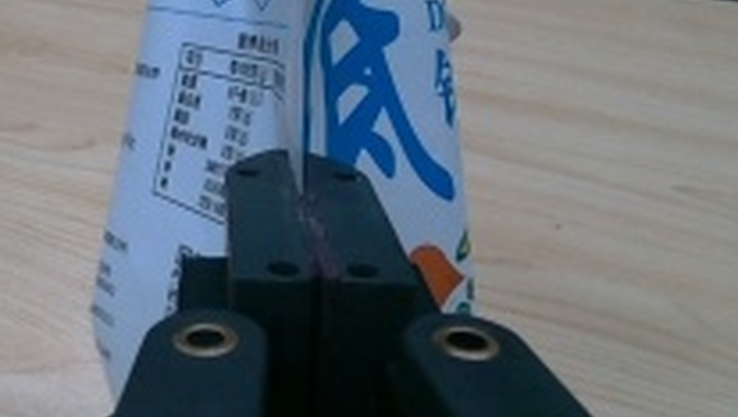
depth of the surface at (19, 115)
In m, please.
0.325 meters
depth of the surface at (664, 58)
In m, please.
0.378 meters
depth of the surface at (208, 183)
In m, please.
0.131 meters
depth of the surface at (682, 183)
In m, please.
0.307 meters
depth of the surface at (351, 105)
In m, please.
0.127 meters
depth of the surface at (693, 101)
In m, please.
0.350 meters
